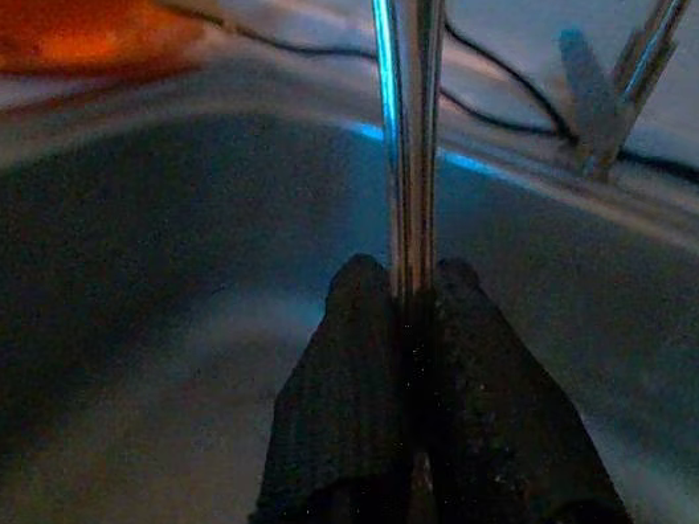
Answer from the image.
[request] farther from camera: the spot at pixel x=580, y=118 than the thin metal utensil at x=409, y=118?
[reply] Yes
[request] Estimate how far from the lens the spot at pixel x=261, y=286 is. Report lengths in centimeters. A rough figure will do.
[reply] Approximately 37 centimeters
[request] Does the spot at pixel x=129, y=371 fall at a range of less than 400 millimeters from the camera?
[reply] Yes
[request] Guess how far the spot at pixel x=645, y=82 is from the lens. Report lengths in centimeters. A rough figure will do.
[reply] Approximately 31 centimeters
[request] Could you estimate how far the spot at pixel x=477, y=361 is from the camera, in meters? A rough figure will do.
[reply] Approximately 0.07 meters
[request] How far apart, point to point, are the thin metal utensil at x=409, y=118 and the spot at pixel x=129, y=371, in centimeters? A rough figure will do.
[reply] Approximately 29 centimeters
